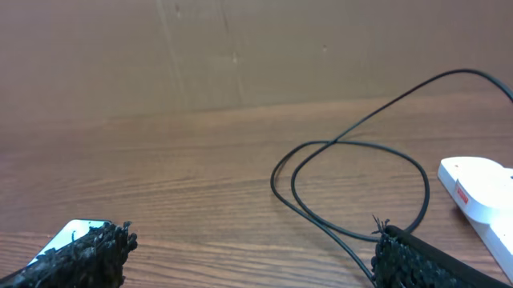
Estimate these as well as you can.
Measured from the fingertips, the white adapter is 279 millimetres away.
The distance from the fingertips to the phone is 366 millimetres.
